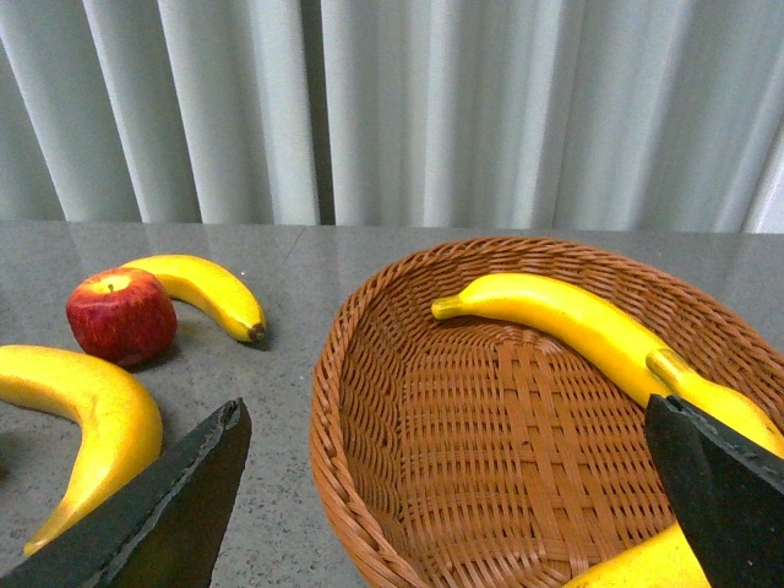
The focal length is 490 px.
**Question:** If the banana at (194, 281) were dragged vertically to the bottom of the photo, would the bottom-left quarter contain it?
**Answer:** yes

**Question:** If horizontal pixel positions are counted from the image's right edge, is the apple's value smaller or larger than the gripper's?
**Answer:** larger

**Question:** If this picture were projected onto a translucent screen, which side would the banana be on for someone watching from behind it: left or right?
**Answer:** right

